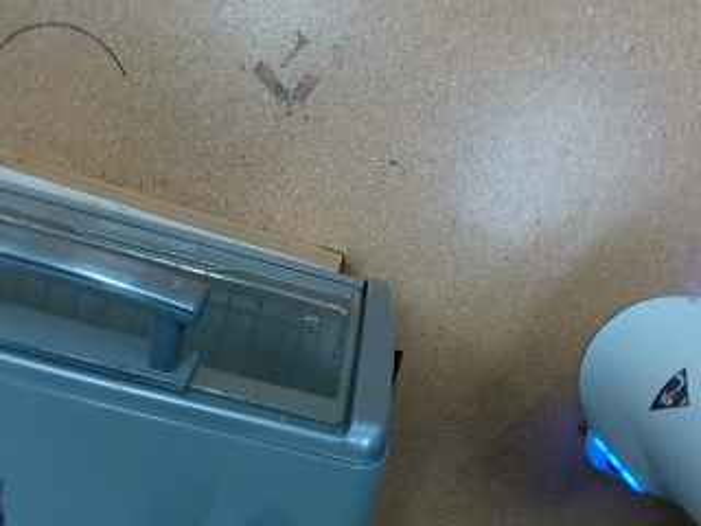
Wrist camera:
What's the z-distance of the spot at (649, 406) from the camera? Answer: approx. 45.6 centimeters
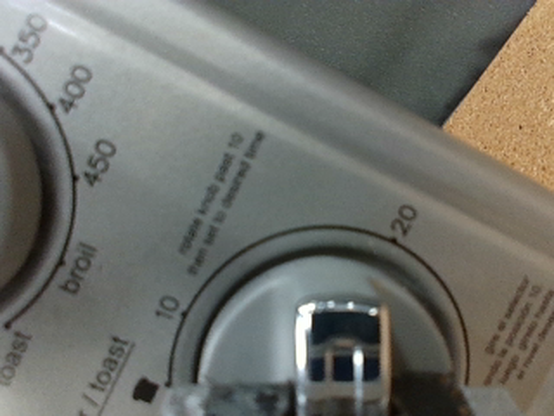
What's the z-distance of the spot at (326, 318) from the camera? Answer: approx. 6.7 centimeters
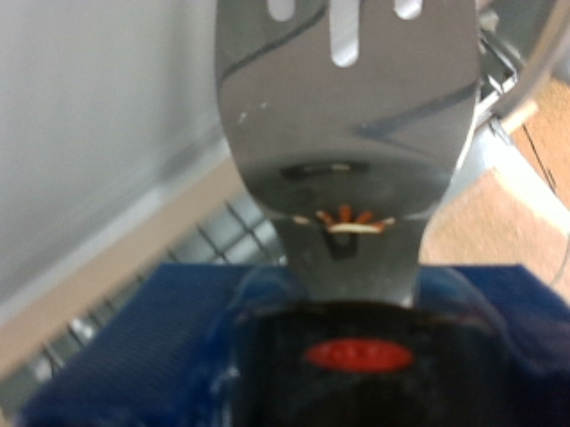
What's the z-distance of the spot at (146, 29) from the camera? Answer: approx. 15.9 centimeters
